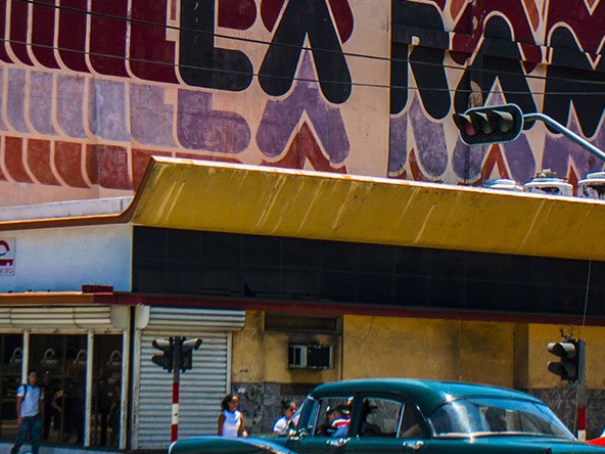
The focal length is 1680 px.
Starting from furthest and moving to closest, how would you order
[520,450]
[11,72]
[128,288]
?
1. [11,72]
2. [128,288]
3. [520,450]

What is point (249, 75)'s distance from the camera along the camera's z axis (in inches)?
1512

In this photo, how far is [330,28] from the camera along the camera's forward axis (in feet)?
130

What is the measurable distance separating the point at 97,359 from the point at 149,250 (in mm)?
2259

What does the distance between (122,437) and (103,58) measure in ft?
34.5

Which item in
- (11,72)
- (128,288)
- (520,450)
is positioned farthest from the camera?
(11,72)

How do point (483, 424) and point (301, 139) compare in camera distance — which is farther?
point (301, 139)

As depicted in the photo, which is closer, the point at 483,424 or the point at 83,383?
the point at 483,424

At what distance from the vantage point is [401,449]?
14.7 meters

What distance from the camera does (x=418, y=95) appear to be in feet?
136

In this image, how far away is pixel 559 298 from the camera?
3500 centimetres

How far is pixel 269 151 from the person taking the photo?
38.6 meters

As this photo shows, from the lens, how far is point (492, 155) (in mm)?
42497

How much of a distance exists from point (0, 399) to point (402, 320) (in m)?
7.80

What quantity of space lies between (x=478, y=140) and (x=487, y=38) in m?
18.3

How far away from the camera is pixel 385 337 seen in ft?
105

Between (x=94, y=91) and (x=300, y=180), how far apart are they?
7.82 m

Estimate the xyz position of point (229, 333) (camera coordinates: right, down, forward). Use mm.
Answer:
(-1293, 1888, 29748)

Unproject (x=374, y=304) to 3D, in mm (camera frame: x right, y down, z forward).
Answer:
(1352, 1452, 31775)

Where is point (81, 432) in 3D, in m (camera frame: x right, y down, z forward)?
(-3.94, 3.65, 29.84)

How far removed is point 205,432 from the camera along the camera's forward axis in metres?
29.6

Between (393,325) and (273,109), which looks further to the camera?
(273,109)

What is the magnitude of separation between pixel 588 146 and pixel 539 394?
1096 centimetres
